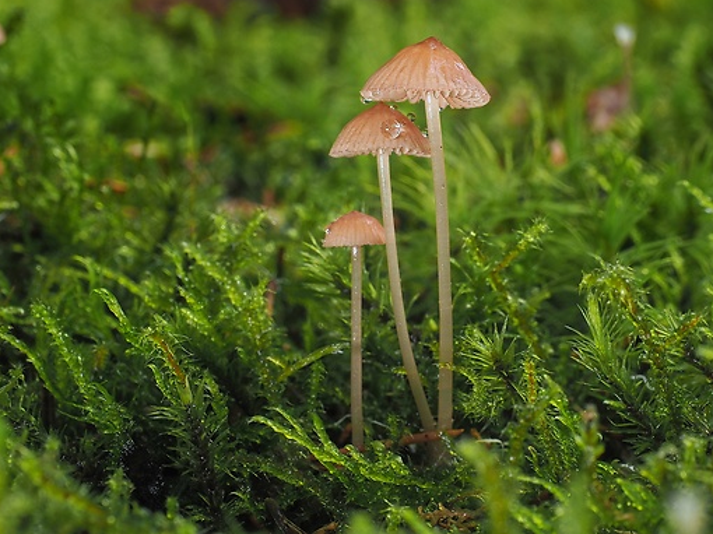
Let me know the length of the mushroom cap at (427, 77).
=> 0.012 meters
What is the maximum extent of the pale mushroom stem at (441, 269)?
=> 0.036 meters
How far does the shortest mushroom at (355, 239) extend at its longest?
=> 0.025 meters
